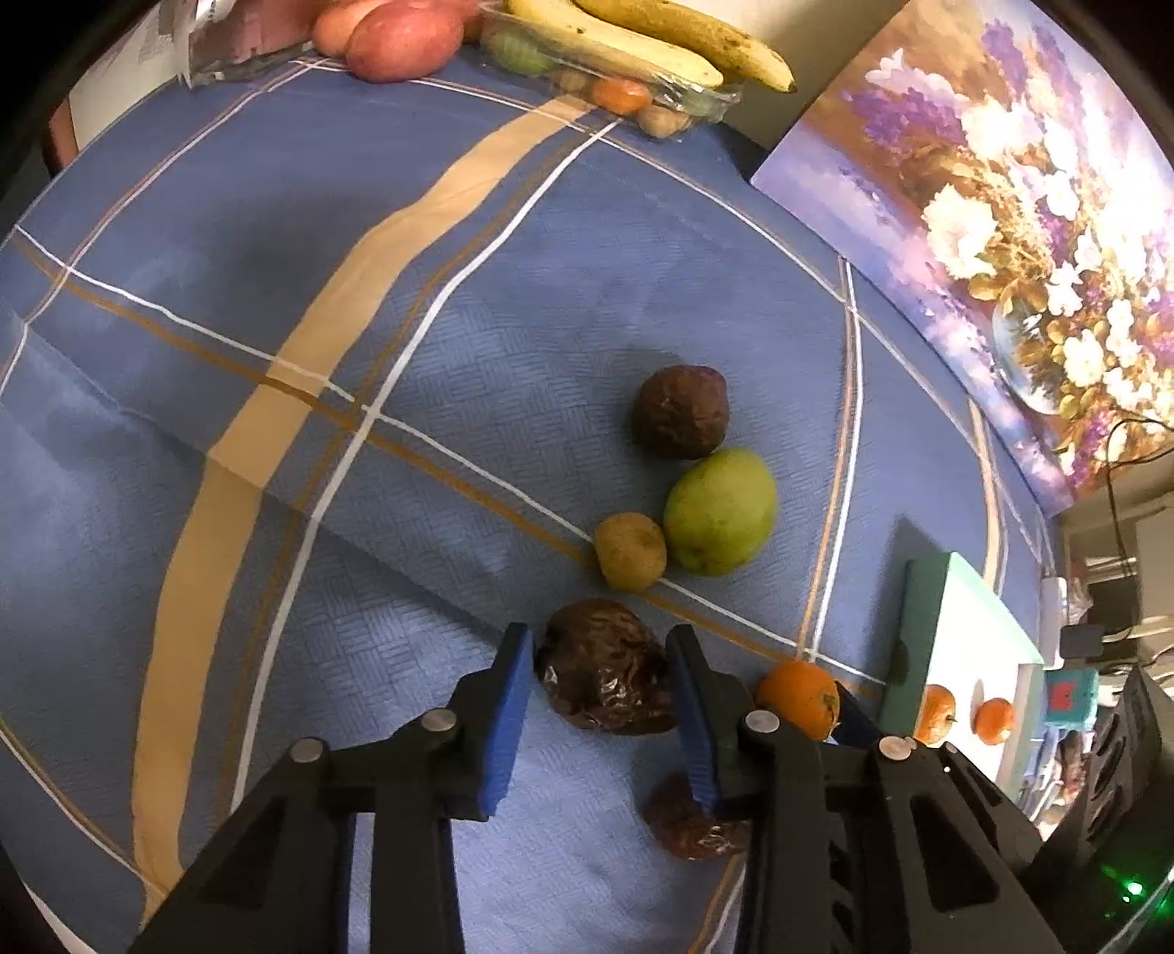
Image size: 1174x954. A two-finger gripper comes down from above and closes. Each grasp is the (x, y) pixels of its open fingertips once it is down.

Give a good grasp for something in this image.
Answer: [[666, 363], [720, 593]]

